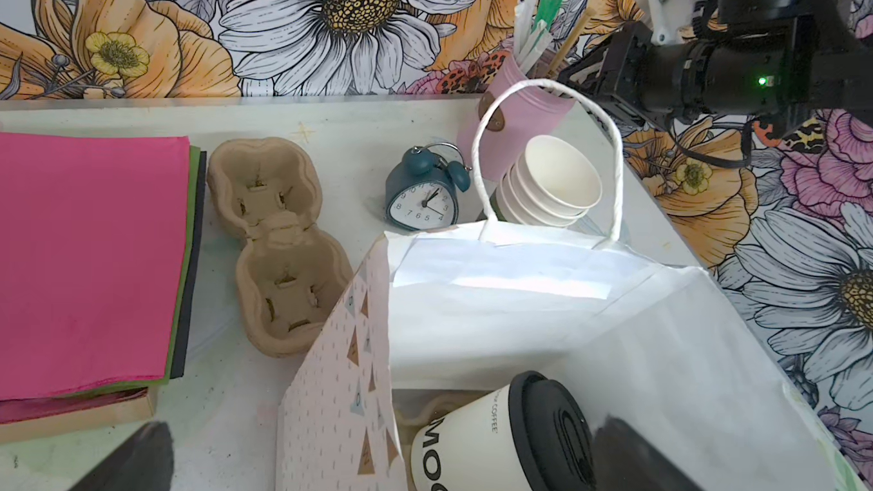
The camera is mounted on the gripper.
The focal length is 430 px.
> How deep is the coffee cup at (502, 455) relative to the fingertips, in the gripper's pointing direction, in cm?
12.3 cm
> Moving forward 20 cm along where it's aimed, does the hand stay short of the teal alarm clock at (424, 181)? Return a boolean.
True
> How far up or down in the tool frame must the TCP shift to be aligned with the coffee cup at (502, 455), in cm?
18.0 cm down
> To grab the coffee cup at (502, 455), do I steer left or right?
Right
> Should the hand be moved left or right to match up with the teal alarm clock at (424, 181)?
Right
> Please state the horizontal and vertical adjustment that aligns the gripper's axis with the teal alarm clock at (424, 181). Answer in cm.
4.8 cm right, 11.0 cm down
